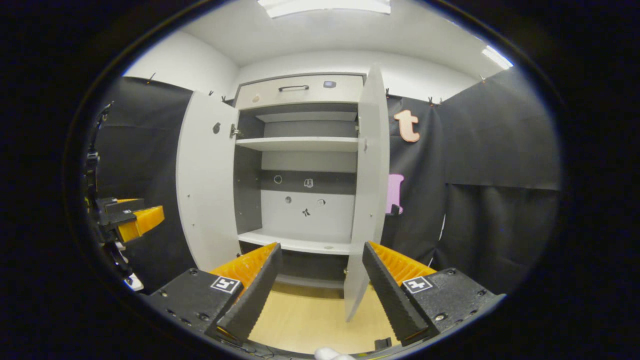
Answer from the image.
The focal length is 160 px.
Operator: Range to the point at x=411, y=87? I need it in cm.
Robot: approx. 99.5 centimeters
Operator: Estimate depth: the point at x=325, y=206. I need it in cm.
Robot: approx. 81.7 centimeters
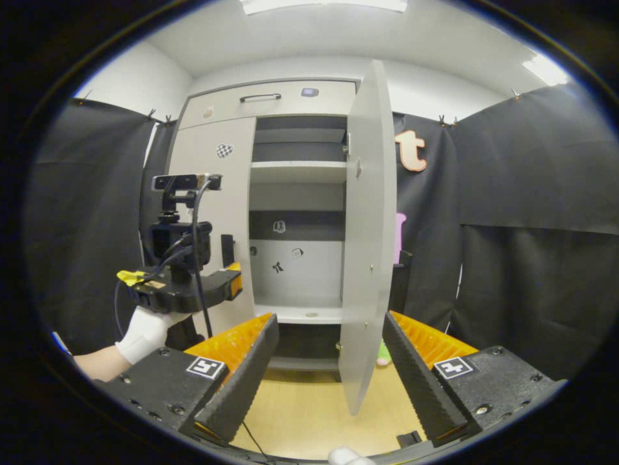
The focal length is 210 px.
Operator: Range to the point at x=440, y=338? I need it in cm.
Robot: approx. 8.7 centimeters
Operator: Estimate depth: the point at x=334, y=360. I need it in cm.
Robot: approx. 57.9 centimeters
